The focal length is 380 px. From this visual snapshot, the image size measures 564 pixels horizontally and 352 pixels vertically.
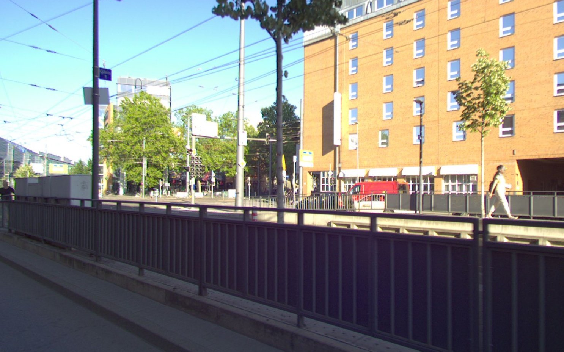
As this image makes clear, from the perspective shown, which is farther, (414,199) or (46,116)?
(46,116)

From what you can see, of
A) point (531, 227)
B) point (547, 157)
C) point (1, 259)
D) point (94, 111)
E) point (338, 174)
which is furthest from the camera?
point (338, 174)

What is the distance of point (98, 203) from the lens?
6046 millimetres

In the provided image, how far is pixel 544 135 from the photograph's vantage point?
28.7 meters

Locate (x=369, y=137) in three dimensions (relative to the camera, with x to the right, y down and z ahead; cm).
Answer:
(945, -399, 4011)

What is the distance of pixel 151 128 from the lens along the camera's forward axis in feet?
253

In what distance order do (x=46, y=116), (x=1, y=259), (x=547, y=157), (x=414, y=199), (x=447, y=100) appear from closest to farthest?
(x=1, y=259) < (x=414, y=199) < (x=46, y=116) < (x=547, y=157) < (x=447, y=100)

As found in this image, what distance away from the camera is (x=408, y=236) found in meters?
11.6

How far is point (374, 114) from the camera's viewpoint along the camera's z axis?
39892mm

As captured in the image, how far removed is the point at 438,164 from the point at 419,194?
21.0 metres

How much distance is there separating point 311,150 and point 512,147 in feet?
72.7

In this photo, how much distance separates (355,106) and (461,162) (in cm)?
1323

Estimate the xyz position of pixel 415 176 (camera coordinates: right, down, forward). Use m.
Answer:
(12.97, 0.02, 36.26)

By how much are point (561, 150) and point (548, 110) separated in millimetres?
3224

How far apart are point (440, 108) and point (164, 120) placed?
5468cm

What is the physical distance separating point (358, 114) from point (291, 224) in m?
27.8

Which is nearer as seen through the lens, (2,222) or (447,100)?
(2,222)

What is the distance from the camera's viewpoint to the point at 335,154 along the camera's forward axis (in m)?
43.6

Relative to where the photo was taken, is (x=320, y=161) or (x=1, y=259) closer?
(x=1, y=259)

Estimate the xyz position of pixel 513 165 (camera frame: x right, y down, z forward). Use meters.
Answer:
(18.97, -0.85, 30.21)

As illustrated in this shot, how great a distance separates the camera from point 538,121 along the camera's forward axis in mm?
29026

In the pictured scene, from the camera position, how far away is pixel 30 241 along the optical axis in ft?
27.8

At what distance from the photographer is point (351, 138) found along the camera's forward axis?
41.9 metres
